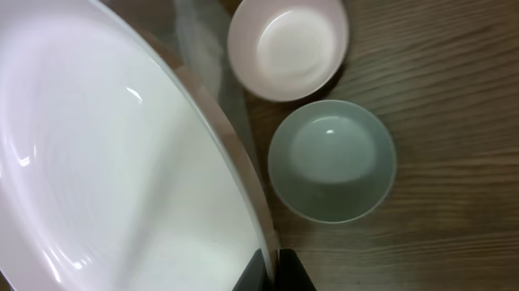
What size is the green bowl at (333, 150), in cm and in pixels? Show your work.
Physical span ≈ 14.0 cm
Opposite edges: (268, 161), (395, 161)
Apparent span = 395 − 268 = 127 px
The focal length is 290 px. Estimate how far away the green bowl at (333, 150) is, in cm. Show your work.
Depth = focal length × physical span / apparent span = 290 × 14.0 / 127 = 32.0 cm
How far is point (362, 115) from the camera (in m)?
0.31
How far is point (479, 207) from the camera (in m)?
0.29
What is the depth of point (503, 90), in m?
0.27
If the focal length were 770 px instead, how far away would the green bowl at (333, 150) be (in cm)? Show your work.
Depth = focal length × physical span / apparent span = 770 × 14.0 / 127 = 84.9 cm
